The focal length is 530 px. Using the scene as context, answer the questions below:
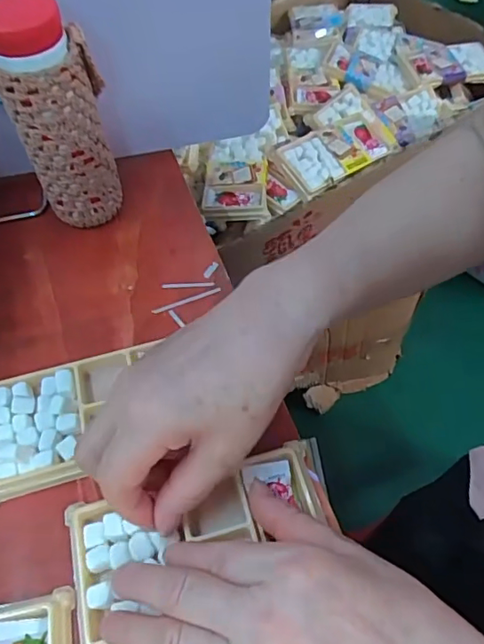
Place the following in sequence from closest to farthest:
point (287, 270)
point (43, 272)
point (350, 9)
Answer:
point (287, 270) < point (43, 272) < point (350, 9)

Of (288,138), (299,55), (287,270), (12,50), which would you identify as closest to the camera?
(287,270)

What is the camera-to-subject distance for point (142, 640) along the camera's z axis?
23.5 cm

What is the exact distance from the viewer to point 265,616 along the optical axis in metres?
0.204

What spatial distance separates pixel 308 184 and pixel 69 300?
0.326 meters

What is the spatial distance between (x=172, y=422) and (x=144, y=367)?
3.1cm

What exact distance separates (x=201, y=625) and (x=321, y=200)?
0.463 meters

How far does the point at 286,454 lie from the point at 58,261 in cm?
23.2

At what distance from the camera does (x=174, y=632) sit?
221mm

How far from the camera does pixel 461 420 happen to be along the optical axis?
1156 mm

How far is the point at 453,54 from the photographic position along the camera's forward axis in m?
0.747

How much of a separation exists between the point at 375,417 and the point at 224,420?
2.906 ft

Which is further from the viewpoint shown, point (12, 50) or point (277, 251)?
point (277, 251)

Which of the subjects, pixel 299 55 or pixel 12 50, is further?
pixel 299 55

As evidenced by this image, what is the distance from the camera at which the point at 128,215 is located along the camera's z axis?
43.6 centimetres

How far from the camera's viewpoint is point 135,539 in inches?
11.00

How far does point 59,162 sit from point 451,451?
3.292 feet

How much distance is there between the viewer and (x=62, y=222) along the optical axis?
1.402 feet

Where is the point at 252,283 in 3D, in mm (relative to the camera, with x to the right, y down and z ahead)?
(6, -20, 280)

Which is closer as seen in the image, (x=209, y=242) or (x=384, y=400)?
(x=209, y=242)

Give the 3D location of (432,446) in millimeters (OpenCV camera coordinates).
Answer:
(395, 258, 1083)

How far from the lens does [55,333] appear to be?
37.2 cm

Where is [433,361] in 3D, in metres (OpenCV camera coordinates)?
(0.421, 0.087, 1.151)
